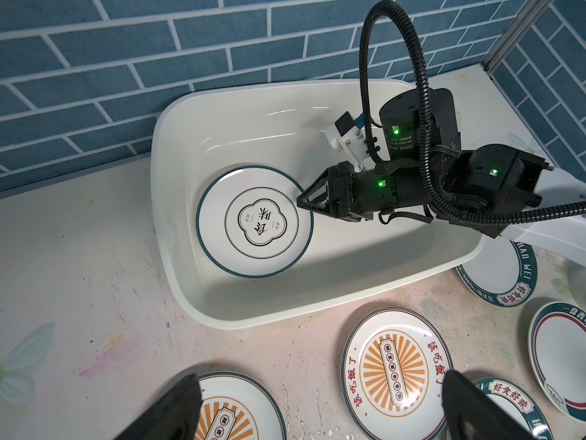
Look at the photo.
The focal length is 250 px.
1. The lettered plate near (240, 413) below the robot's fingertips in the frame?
yes
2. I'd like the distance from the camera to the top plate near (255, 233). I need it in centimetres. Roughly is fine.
roughly 40cm
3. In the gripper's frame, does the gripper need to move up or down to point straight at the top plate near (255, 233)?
down
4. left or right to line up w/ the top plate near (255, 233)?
left
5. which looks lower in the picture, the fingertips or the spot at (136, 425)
the spot at (136, 425)
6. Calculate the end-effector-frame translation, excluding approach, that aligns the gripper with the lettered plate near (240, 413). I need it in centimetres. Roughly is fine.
left: 10cm, down: 25cm
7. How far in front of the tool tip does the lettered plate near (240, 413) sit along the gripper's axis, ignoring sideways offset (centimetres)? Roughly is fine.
roughly 14cm
